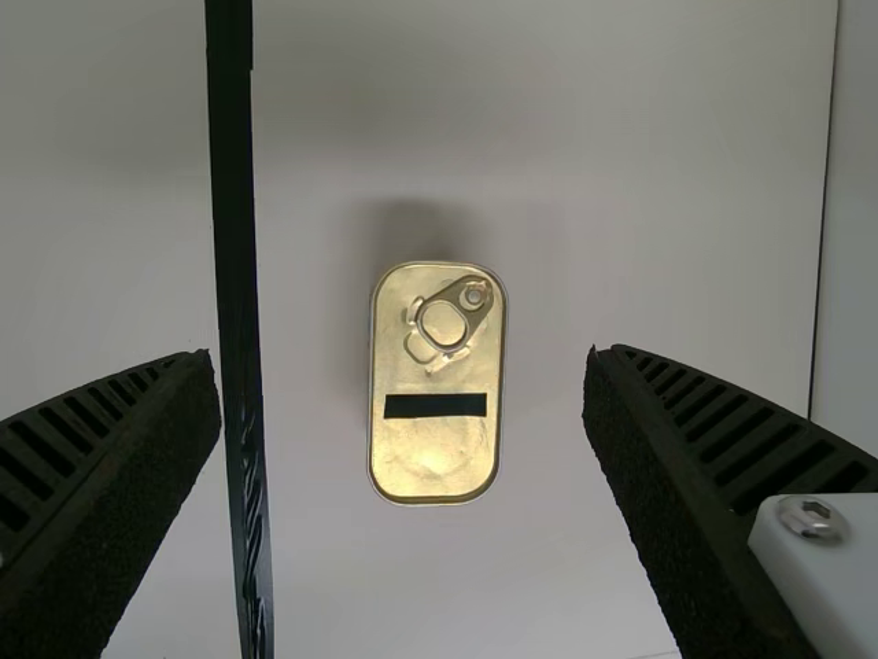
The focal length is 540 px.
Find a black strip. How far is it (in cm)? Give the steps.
Pixel: (401, 405)
Edge pixels: (386, 406), (486, 405)
Apparent size = √((486 − 386)² + (406 − 405)²) = 100 px
Real size ≈ 4.2 cm
Distance from the camera = focal length × real size ÷ apparent size = 540 × 4.2 ÷ 100 = 22.7 cm
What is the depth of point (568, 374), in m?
0.279
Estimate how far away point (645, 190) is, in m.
0.277
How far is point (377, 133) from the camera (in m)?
0.252
